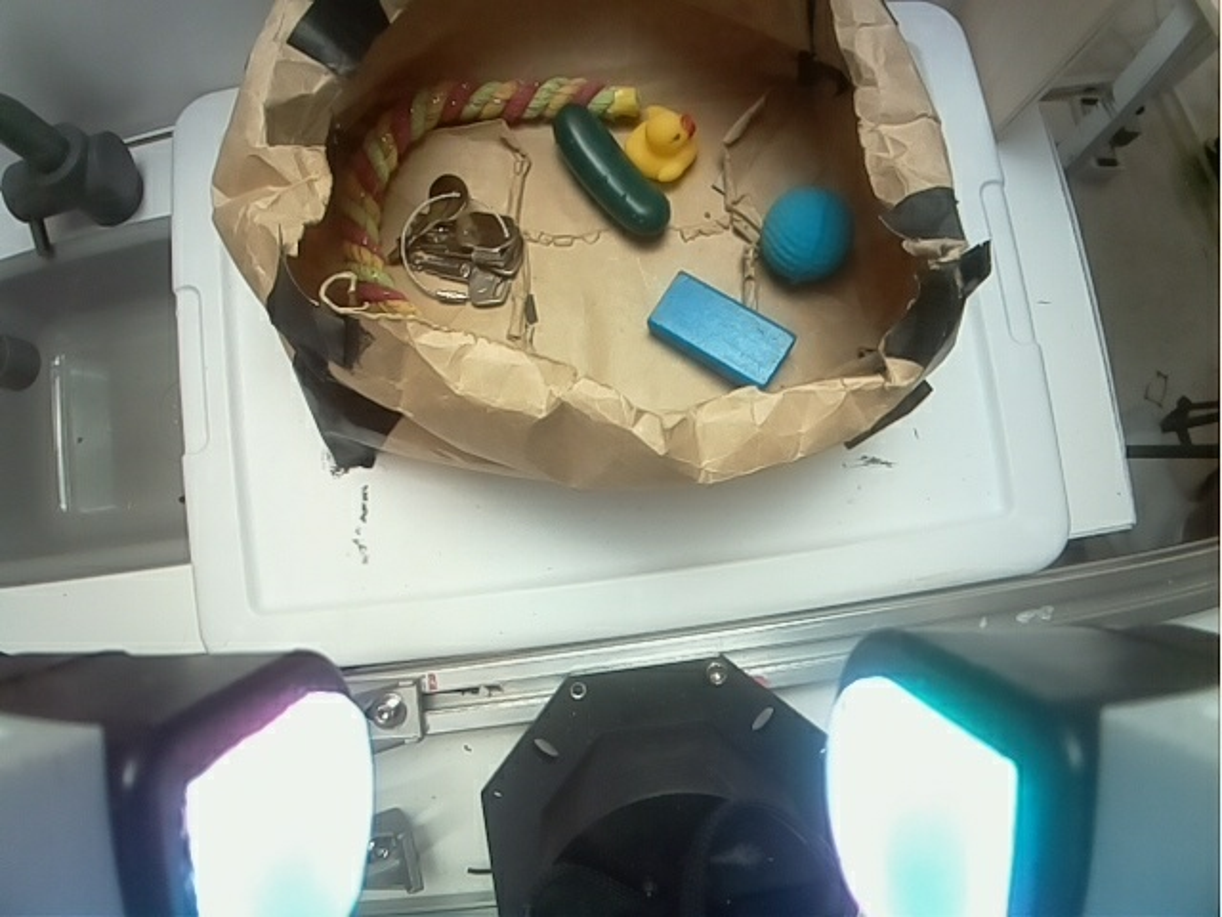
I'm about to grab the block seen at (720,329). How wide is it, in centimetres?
about 3.2 centimetres
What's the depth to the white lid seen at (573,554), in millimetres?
about 283 millimetres
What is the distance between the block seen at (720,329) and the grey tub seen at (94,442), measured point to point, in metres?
about 0.303 metres
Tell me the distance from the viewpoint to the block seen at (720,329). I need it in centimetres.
about 27.6 centimetres
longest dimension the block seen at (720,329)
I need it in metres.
about 0.060 metres
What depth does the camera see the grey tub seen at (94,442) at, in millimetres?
about 292 millimetres
